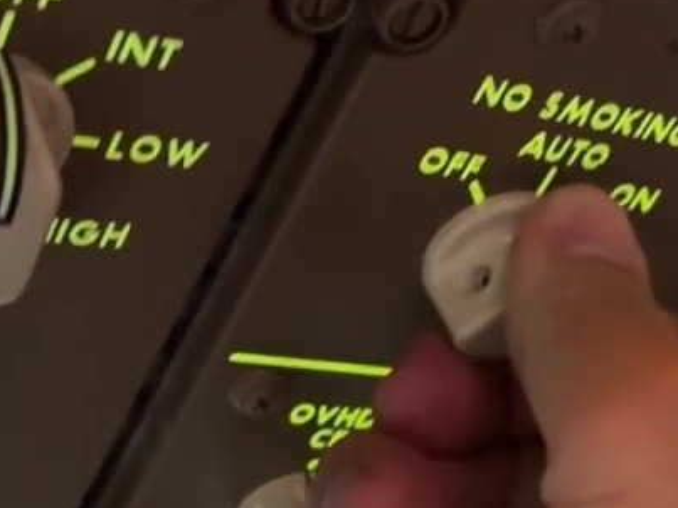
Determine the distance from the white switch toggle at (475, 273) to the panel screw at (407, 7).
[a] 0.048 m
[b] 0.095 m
[a]
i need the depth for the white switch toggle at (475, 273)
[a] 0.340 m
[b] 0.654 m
[a]
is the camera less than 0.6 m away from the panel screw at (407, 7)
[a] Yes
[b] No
[a]
